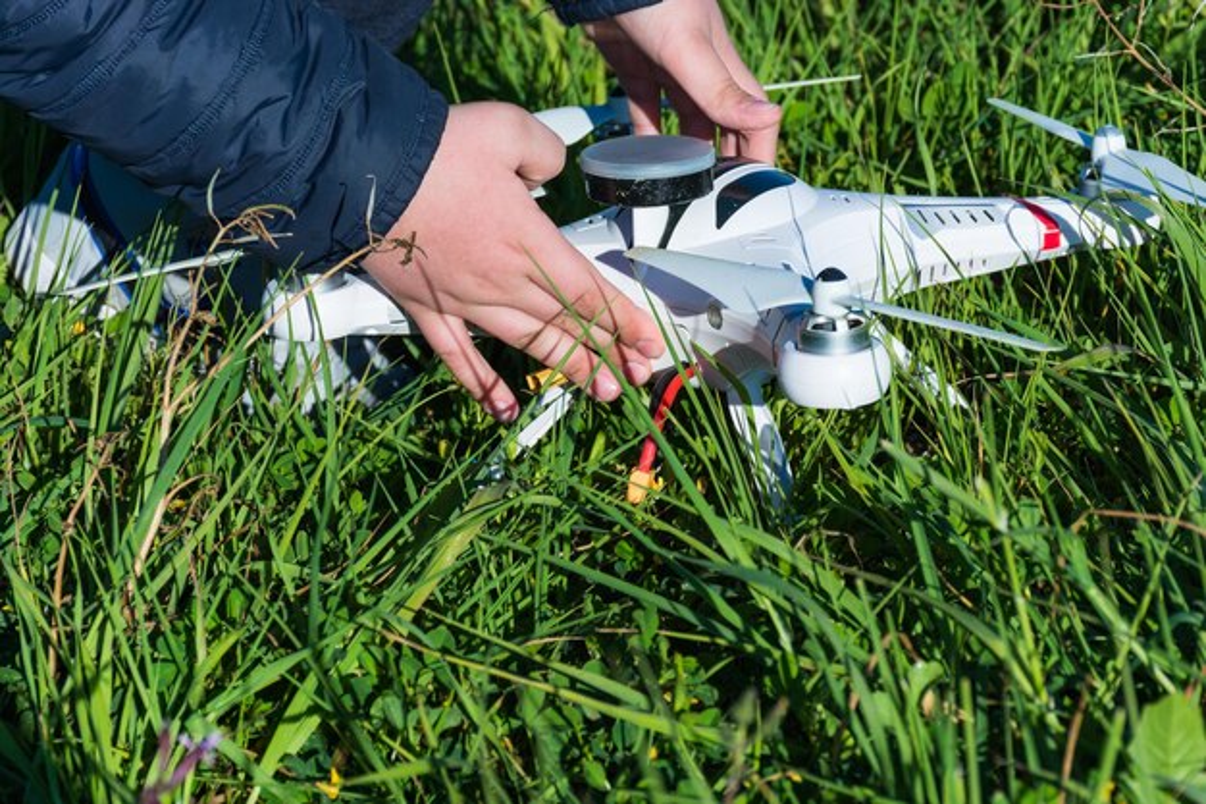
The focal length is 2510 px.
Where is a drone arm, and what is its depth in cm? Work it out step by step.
Position in the image: (1002, 236)
Edge pixels: (885, 251), (1156, 216)
Size in the image = sqrt((1156 - 885)^2 + (251 - 216)^2) = 273 px
Real size ≈ 14.7 cm
Distance from the camera = focal length * real size / size in the image = 2510 * 14.7 / 273 = 135.2 cm
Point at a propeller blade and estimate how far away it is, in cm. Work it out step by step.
Position in the image: (946, 324)
Edge pixels: (835, 299), (1062, 349)
Size in the image = sqrt((1062 - 835)^2 + (349 - 299)^2) = 232 px
Real size ≈ 10.7 cm
Distance from the camera = focal length * real size / size in the image = 2510 * 10.7 / 232 = 115.8 cm
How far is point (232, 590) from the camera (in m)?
1.21
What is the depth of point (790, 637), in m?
1.13
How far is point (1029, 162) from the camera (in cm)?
158.5
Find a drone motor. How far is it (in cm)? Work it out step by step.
Position in the image: (835, 353)
Edge pixels: (829, 268), (837, 407)
Size in the image = sqrt((837 - 829)^2 + (407 - 268)^2) = 139 px
Real size ≈ 6.5 cm
Distance from the camera = focal length * real size / size in the image = 2510 * 6.5 / 139 = 117.4 cm
